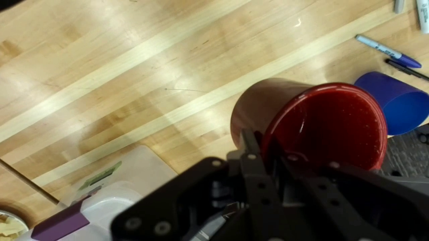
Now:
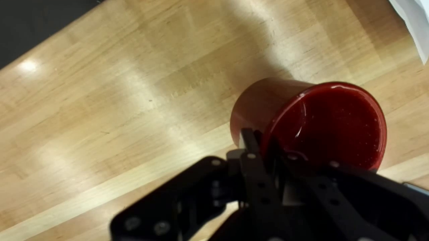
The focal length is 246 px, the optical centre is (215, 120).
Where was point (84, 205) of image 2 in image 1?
[117, 68]
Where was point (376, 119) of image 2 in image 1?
moved
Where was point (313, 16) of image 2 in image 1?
out of view
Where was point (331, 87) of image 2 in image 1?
moved
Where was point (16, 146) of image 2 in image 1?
[52, 16]
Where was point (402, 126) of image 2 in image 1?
out of view
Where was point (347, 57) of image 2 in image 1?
out of view
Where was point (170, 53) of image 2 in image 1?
out of view
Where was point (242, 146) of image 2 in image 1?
on the gripper
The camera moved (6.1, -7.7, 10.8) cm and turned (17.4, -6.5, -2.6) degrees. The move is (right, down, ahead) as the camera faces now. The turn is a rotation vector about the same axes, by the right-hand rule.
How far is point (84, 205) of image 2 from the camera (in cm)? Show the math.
Match in image 1: (117, 68)
Lens distortion: small
Corrected for the turn = (117, 68) rotated by (-17.4, 6.5, 2.6) degrees = (150, 141)
Shift in x = 150 − 84 = 66 px
Pixels from centre = 150 − 215 = -65 px
Depth = (focal length × move right − pixels from centre × move ahead) / shift = (246 × 6.1 − (-65) × 10.8) / 66 = (1500.6 − (-702)) / 66 = 2202.6 / 66 = 33.4 cm
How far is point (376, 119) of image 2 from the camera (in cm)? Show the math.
Match in image 1: it moved, so can't triangulate
Estimated depth ≈ 16.3 cm
